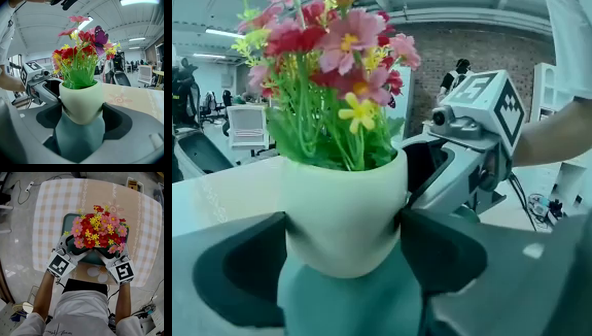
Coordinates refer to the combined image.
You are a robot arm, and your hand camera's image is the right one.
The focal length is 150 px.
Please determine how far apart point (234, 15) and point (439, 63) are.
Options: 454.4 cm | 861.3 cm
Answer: 454.4 cm
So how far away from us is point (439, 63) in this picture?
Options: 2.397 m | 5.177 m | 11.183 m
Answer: 2.397 m
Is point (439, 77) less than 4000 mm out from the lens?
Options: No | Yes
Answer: Yes
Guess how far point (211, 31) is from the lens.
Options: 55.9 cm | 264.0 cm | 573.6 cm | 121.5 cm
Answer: 121.5 cm
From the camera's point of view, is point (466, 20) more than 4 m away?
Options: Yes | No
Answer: No
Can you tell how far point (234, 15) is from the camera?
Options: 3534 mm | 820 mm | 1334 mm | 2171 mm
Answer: 1334 mm
